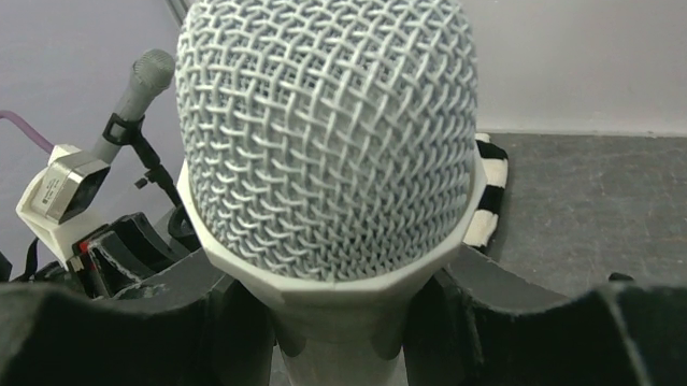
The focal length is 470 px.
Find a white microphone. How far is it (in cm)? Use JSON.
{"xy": [330, 184], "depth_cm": 6.5}
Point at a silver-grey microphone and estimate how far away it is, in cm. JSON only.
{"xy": [153, 68], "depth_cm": 55.3}
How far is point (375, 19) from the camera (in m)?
0.064
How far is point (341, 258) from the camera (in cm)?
7.0
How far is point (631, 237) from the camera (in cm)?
49.4
